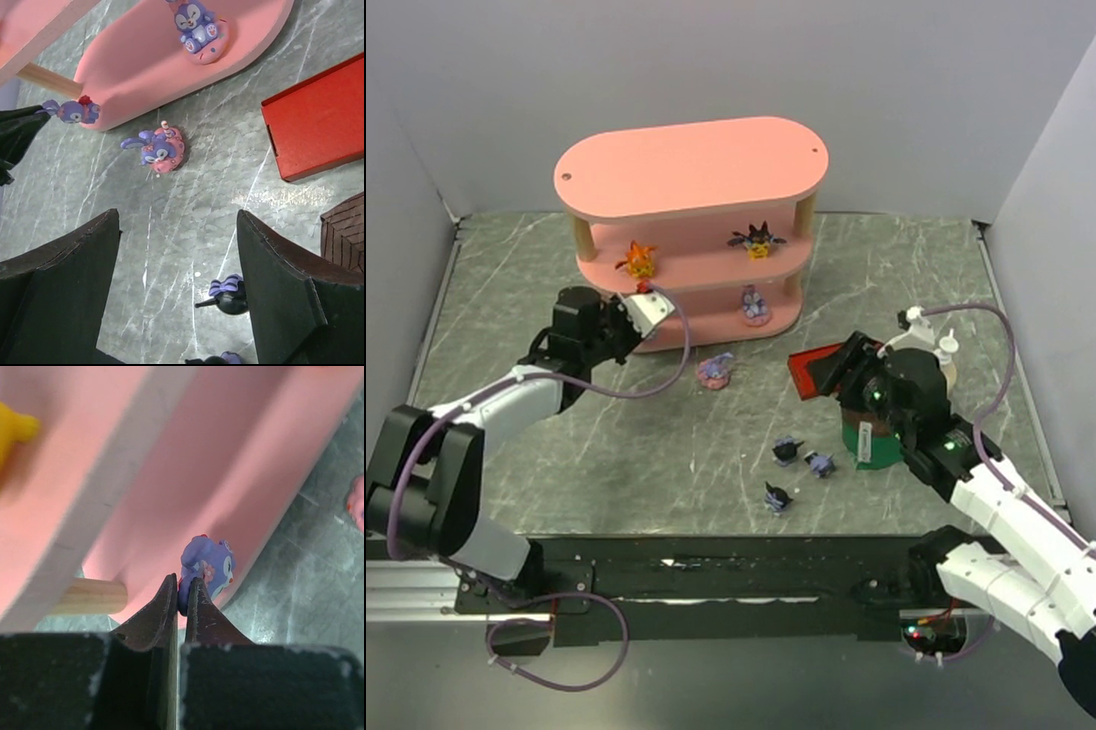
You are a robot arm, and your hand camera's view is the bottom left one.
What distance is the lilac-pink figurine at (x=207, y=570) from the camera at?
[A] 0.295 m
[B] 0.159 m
[B]
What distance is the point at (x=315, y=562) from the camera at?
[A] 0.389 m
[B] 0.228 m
[B]
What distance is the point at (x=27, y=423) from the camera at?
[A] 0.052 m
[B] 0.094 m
[B]
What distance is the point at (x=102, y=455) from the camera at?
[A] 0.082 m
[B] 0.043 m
[A]
